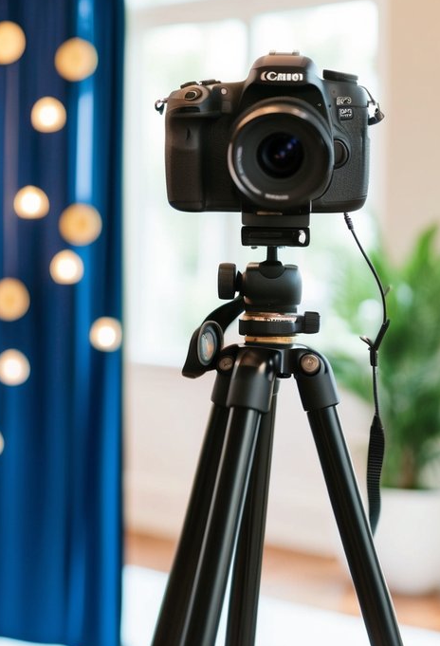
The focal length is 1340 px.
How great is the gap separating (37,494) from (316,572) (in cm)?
144

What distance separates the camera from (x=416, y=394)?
4.04 metres

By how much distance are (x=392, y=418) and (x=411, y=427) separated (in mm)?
61

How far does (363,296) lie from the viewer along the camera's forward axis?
407cm

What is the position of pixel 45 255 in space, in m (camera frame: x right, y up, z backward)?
(-0.42, 0.16, -3.17)

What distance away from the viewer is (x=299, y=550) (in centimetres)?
466

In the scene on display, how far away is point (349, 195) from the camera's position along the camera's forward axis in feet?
5.90

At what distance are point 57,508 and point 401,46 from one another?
201cm

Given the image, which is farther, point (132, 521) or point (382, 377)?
point (132, 521)

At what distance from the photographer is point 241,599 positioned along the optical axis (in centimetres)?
183

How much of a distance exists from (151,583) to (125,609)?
32cm

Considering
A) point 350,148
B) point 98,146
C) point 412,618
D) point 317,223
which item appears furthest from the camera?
point 317,223

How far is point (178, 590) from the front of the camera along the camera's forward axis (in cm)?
173

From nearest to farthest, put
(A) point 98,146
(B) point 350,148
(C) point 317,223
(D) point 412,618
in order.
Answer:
(B) point 350,148 < (A) point 98,146 < (D) point 412,618 < (C) point 317,223

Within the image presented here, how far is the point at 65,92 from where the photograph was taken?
123 inches

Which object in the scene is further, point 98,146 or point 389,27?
point 389,27

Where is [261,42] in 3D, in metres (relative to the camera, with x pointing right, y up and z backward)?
(0.15, 1.04, -4.90)

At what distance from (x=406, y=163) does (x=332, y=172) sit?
8.70 ft

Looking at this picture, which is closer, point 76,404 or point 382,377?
point 76,404

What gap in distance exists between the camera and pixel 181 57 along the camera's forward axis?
5.20 m

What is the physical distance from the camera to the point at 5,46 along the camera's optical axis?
10.4 feet

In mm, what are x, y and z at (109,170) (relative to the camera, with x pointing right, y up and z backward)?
(-261, 360, -3139)

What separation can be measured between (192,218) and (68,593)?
2.33m
